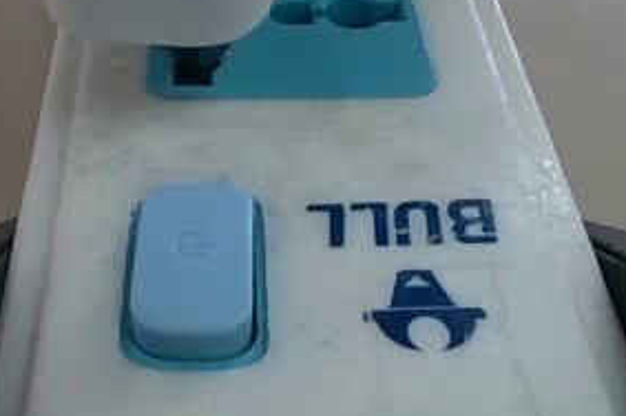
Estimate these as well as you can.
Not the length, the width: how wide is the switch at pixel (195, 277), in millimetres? about 12 millimetres
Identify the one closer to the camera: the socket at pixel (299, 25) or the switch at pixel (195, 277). the switch
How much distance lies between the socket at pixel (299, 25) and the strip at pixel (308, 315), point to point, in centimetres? about 4.5 centimetres
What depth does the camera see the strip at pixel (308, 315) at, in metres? about 0.078 metres
